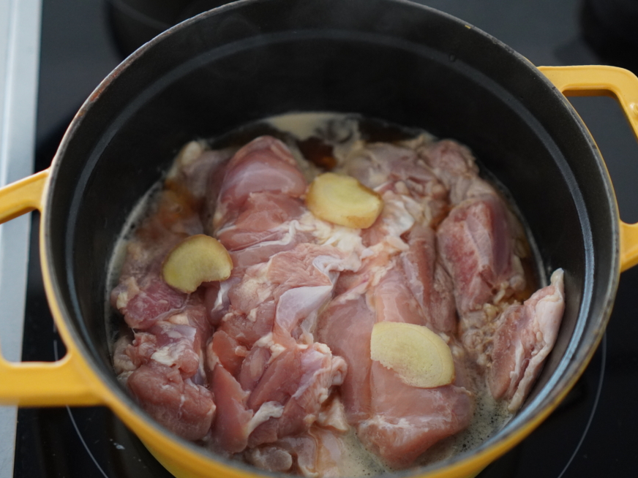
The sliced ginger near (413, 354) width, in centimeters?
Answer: 2.3
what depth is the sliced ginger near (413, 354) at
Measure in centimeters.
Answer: 31.9
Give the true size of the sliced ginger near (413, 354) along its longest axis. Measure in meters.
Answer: 0.039
